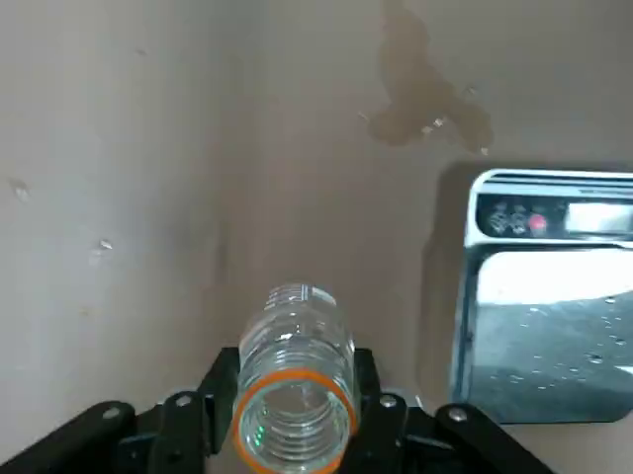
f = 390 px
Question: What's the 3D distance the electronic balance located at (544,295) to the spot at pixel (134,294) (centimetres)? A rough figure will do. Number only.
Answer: 32

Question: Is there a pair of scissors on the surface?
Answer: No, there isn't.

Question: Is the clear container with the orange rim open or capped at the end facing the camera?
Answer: It's open.

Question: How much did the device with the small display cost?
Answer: Can't tell from the photo.

